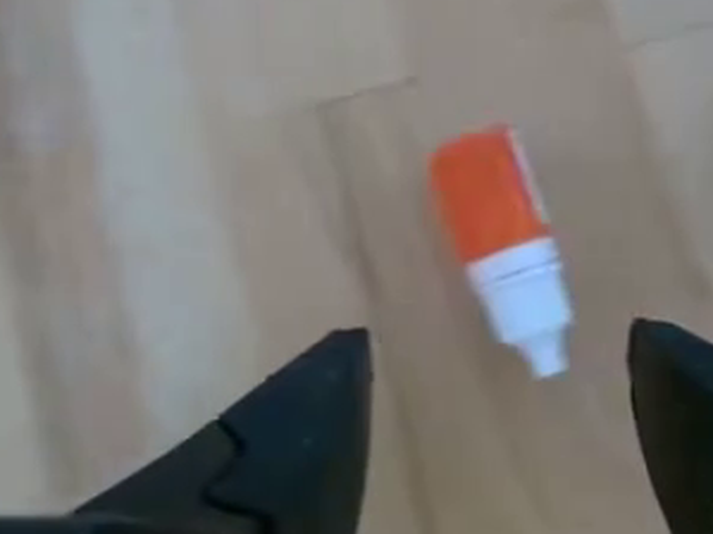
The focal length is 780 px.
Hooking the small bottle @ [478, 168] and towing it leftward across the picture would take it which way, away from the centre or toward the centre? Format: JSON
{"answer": "toward the centre"}
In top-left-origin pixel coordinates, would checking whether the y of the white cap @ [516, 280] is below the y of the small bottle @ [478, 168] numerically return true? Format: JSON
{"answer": "no"}
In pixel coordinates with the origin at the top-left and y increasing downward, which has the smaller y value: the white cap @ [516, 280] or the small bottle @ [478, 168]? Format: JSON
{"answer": "the small bottle"}
